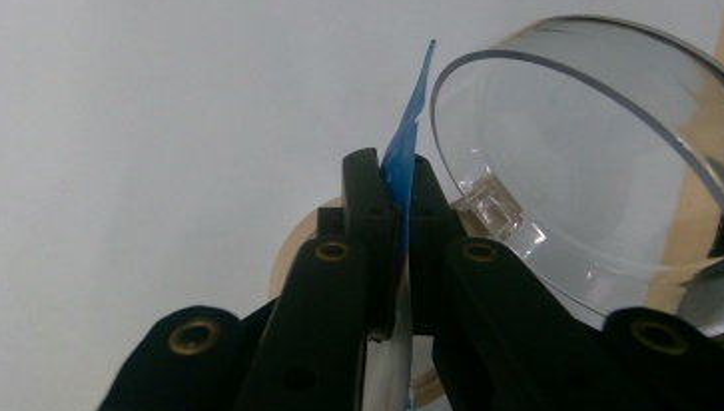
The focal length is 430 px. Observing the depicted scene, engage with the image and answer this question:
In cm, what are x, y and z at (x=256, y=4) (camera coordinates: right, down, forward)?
(-6.5, -12.3, 26.2)

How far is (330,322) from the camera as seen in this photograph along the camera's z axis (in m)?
0.062

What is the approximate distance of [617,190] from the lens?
0.245 m

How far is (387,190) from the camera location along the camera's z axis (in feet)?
0.327

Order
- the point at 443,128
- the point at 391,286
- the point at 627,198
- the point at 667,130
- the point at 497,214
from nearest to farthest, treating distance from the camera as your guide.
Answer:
the point at 667,130, the point at 391,286, the point at 443,128, the point at 497,214, the point at 627,198

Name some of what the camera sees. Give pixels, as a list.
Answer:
- thin blue sheet [411,122]
- bowl [619,156]

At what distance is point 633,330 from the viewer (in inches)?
2.47

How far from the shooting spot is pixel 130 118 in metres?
0.261

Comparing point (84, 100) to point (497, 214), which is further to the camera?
point (84, 100)

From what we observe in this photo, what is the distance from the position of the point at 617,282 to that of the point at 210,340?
10.7 centimetres

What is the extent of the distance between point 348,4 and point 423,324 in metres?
0.226

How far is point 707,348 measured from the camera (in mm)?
60

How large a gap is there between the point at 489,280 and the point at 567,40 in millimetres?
46

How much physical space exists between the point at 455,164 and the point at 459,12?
0.538 feet

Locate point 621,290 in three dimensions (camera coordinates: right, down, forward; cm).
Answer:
(6.7, 2.2, 11.3)

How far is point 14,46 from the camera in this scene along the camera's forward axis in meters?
0.266

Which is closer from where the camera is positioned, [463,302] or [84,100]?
[463,302]

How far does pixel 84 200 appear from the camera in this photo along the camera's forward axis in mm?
259
